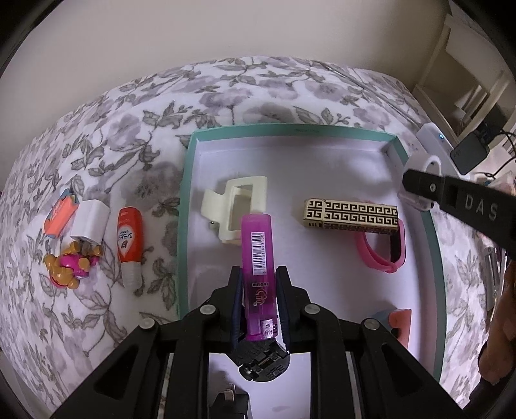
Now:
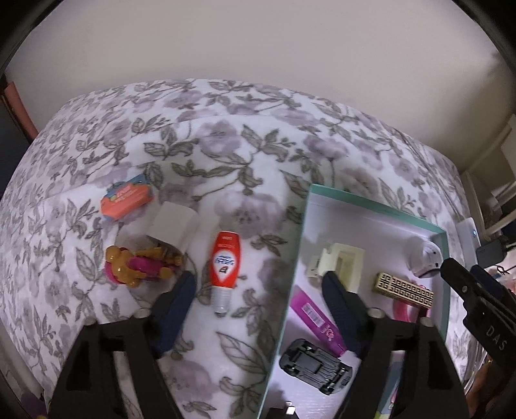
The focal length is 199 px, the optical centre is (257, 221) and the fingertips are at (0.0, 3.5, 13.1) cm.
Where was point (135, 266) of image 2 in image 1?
[63, 264]
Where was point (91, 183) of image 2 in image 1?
[39, 214]
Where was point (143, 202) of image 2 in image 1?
[71, 211]
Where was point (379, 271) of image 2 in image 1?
[305, 200]
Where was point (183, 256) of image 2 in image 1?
[101, 245]
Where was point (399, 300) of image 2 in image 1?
[345, 228]
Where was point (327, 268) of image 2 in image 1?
[222, 211]
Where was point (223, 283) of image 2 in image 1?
[125, 257]
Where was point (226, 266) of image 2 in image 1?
[125, 240]
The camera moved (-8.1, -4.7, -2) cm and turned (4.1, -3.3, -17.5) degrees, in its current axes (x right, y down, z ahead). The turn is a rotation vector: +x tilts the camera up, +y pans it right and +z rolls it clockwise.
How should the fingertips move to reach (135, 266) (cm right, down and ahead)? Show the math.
Same point in image 1: (63, 264)
Lens distortion: too large to triangulate
Depth by eye ≈ 14.9 cm
Right of the camera ≈ -10.8 cm
Down from the camera ≈ 4.0 cm
Offset = (right, down, depth) − fingertips = (-10.8, 4.0, 14.9) − (0.0, 3.5, 13.1) = (-10.8, 0.5, 1.8) cm
Between the fingers? no
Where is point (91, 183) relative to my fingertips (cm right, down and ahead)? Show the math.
Same point in image 1: (39, 214)
Lens distortion: too large to triangulate
Depth by eye ≈ 20.7 cm
Right of the camera ≈ -23.7 cm
Down from the camera ≈ -5.4 cm
Offset = (right, down, depth) − fingertips = (-23.7, -5.4, 20.7) − (0.0, 3.5, 13.1) = (-23.7, -8.9, 7.6) cm
Between the fingers? no
